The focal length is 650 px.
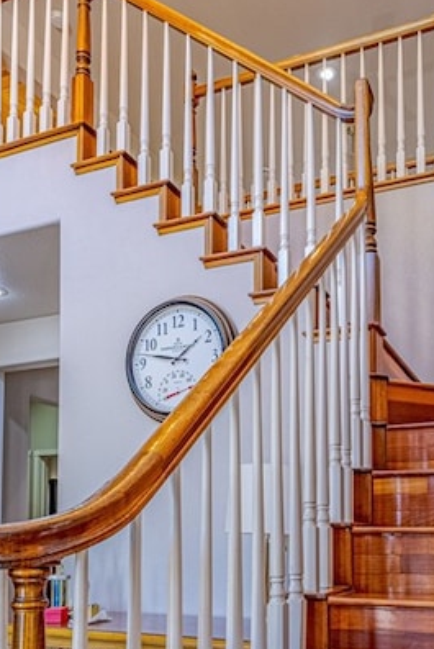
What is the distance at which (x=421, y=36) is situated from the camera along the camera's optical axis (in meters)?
4.25

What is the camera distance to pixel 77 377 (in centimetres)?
303

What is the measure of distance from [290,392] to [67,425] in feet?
5.20

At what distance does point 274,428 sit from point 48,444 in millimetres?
5438

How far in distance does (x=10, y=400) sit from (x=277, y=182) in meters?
2.56

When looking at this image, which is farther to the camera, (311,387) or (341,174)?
(341,174)

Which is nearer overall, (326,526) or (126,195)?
(326,526)

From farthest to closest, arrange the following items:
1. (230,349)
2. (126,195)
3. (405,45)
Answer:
(405,45) → (126,195) → (230,349)

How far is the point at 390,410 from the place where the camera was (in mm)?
2618

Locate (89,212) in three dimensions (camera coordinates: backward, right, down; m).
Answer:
(-3.27, -0.55, -0.44)

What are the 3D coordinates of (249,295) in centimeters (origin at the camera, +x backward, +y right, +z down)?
(-275, 14, -8)

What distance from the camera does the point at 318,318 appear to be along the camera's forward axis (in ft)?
6.45

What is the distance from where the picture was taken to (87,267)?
10.5 feet

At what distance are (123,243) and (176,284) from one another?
1.16ft

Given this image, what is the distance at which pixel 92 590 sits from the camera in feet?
9.16

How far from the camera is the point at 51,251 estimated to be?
144 inches

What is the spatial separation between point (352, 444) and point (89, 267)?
159 centimetres

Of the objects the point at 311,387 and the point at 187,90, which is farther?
the point at 187,90

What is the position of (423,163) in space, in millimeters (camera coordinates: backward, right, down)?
(-4073, 1226, -885)

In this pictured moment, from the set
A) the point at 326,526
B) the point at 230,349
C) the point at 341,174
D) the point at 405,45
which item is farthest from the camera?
the point at 405,45

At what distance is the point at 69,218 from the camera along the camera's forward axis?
3326 millimetres

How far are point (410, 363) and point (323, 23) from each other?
3.41 meters

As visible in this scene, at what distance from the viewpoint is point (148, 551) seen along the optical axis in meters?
2.67
